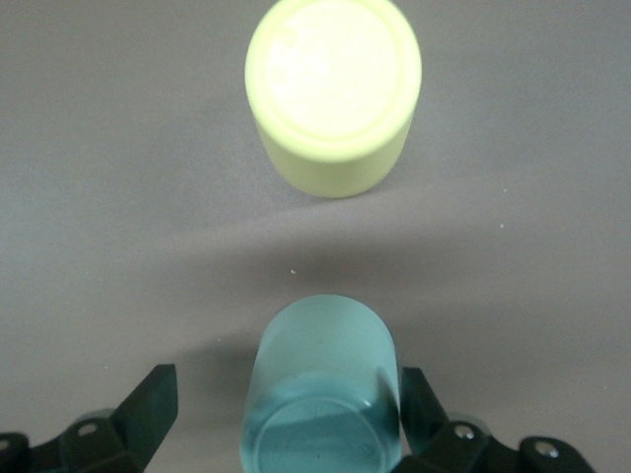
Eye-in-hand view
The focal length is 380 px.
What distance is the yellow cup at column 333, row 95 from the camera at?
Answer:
11.7 centimeters
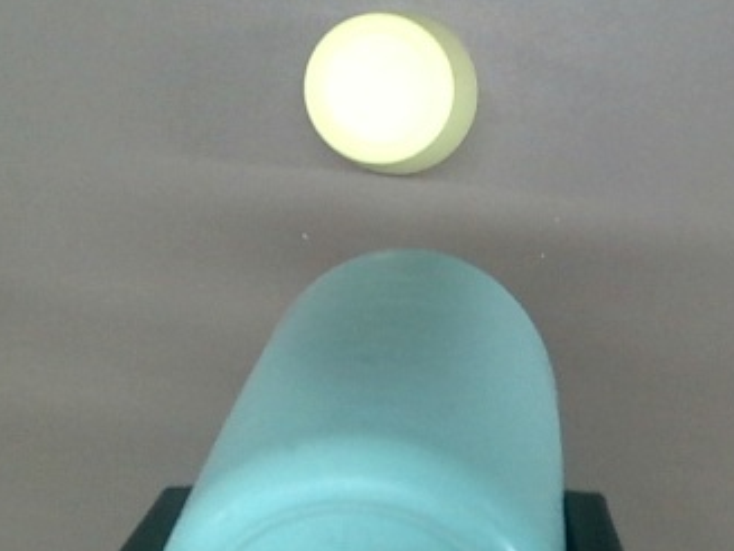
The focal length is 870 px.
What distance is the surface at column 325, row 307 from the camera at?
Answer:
16.9 centimeters
